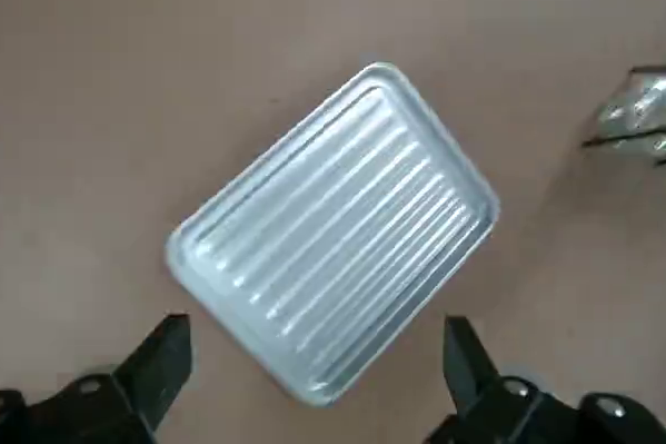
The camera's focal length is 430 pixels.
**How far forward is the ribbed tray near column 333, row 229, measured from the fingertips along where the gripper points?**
22.8 centimetres

